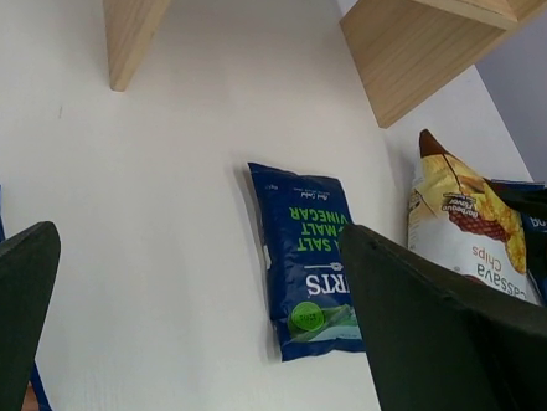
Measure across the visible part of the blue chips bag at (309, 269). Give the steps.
Real size ~ 18.1 cm
Endpoints: (297, 175), (321, 352)
Size in pixels = sqrt((321 - 297)**2 + (352 - 175)**2) = 179 px
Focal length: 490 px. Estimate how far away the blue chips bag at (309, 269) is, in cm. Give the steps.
Depth = focal length * real size / size in pixels = 490 * 18.1 / 179 = 49.5 cm
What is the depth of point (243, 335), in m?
0.439
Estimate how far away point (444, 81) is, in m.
0.598
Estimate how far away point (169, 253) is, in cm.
44.5
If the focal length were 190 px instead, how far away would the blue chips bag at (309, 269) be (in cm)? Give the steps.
Depth = focal length * real size / size in pixels = 190 * 18.1 / 179 = 19.2 cm
